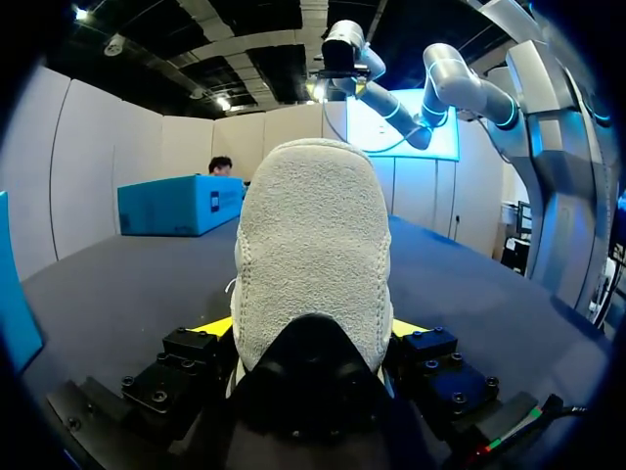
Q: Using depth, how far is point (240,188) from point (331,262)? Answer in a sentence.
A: That's roughly 0.72 m.
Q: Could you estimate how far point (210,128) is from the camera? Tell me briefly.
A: About 2.38 m from the camera.
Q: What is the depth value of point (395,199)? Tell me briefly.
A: 2.10 m, roughly.
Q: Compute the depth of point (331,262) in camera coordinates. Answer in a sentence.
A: It's roughly 0.09 m from the lens.
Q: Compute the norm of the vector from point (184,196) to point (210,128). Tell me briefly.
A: approx 2.71 m
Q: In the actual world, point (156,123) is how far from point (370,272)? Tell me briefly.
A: About 2.82 m apart.
